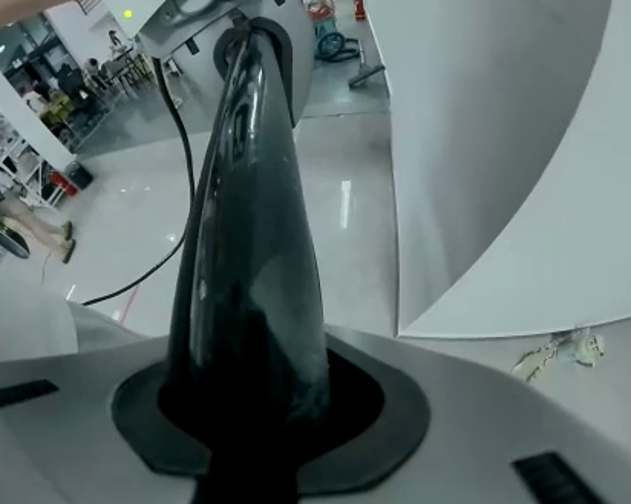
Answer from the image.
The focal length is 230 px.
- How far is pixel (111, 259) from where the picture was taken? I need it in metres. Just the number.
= 1.34
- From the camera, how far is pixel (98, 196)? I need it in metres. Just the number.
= 1.77
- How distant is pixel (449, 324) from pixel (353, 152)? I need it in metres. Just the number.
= 1.12
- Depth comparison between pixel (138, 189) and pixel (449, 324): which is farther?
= pixel (138, 189)
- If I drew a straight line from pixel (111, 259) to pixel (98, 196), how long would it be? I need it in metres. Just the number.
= 1.10
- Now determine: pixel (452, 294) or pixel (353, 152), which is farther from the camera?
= pixel (353, 152)
